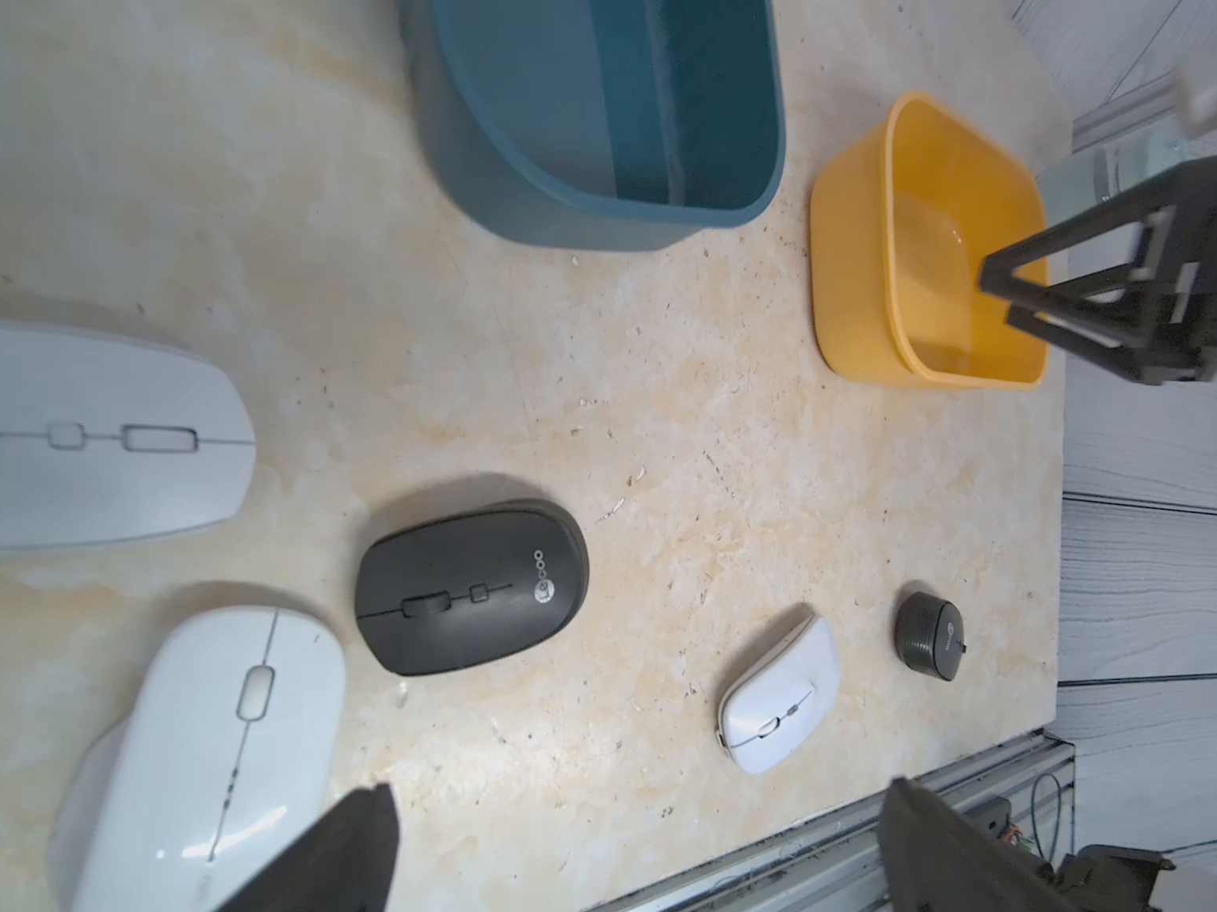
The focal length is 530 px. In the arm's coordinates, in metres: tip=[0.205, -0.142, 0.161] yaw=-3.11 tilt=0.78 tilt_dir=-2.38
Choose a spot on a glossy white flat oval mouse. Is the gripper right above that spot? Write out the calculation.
Glossy white flat oval mouse: at (223, 740)
Where the gripper would land: (414, 647)
Gap right in the image ≈ -0.058 m
Gap up in the image ≈ -0.017 m
Image right, in the arm's axes = (cos(yaw), sin(yaw)) = (cos(-3.11), sin(-3.11)) = (-1.000, -0.032)
Image up, in the arm's axes = (-sin(yaw), cos(yaw)) = (0.032, -1.000)
Move = gap right · image right + gap up · image up = -0.058 · (-1.000, -0.032) + (-0.017) · (0.032, -1.000) = (0.057, 0.019) m
Goal = tip + move = (0.205, -0.142) + (0.057, 0.019) = (0.262, -0.123) m
Length of the move = √(0.057² + 0.019²) = 0.060 m
Lined up (within 0.02 m)? 0.060 ≥ 0.02, so no
